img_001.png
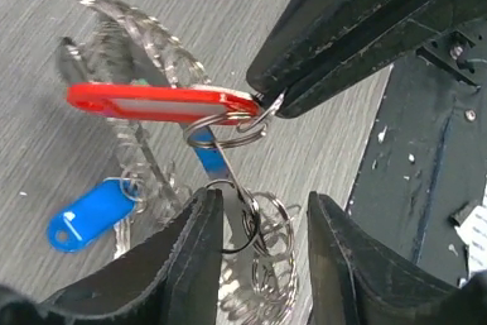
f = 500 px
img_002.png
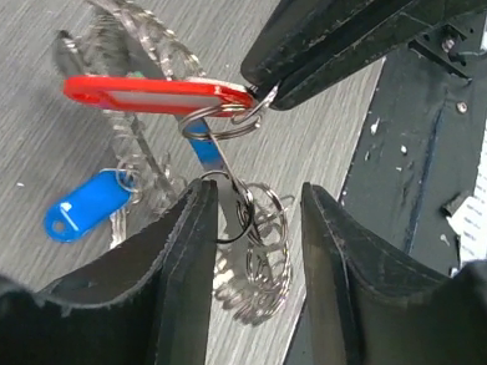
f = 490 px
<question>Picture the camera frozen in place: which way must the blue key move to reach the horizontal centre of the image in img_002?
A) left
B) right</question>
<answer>B</answer>
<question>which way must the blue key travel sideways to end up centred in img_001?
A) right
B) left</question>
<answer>A</answer>
